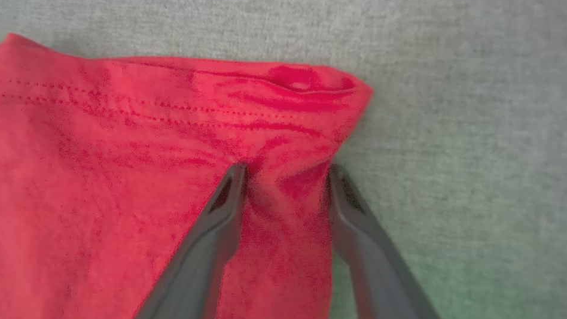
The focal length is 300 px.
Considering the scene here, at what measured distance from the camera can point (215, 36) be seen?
122 mm

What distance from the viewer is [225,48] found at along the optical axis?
0.122 metres

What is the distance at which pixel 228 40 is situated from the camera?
0.121m

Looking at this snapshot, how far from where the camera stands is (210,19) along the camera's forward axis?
122 millimetres
